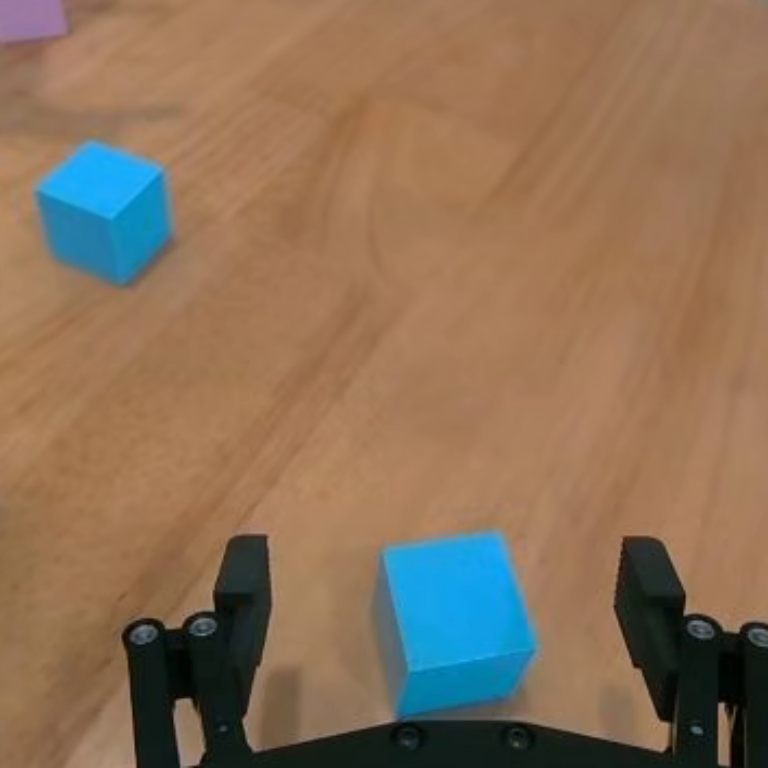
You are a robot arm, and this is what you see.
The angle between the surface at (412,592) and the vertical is 89 degrees.
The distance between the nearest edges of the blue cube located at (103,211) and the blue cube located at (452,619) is 5.4 in.
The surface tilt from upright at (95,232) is 1 degree.
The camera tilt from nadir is 38 degrees.
